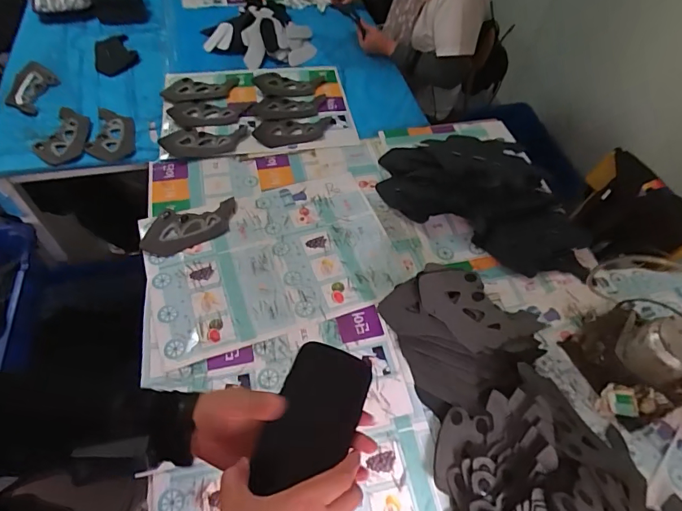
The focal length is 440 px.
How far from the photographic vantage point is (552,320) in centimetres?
93.0

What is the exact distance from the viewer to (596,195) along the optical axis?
141.9 centimetres

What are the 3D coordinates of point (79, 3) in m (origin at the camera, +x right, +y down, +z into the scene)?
(-0.936, -0.903, 1.560)

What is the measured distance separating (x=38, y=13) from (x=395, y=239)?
1509 millimetres

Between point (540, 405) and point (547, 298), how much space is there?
31.3cm

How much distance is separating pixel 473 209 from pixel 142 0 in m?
1.417

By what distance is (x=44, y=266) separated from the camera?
4.764 feet

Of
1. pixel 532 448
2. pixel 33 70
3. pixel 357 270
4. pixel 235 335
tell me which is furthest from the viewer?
pixel 33 70

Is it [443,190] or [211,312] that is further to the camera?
[443,190]

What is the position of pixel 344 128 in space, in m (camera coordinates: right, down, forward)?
(0.009, -0.365, 1.249)

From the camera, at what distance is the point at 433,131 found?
4.226 feet

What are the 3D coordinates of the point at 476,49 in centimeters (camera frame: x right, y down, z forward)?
(47.8, -72.8, 154.4)

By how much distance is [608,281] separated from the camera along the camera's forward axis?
1.021 meters

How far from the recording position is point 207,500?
70.0 centimetres

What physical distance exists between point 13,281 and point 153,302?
0.550 m

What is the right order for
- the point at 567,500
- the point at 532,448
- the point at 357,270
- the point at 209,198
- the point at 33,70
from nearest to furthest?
the point at 567,500
the point at 532,448
the point at 357,270
the point at 209,198
the point at 33,70

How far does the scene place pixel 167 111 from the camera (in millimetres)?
1231

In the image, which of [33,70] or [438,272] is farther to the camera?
[33,70]

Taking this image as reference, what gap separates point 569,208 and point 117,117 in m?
1.501

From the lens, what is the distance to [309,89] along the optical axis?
133.1cm

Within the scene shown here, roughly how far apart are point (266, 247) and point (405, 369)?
404 millimetres

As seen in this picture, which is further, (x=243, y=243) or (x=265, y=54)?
(x=265, y=54)

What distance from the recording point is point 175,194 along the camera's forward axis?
3.597 ft
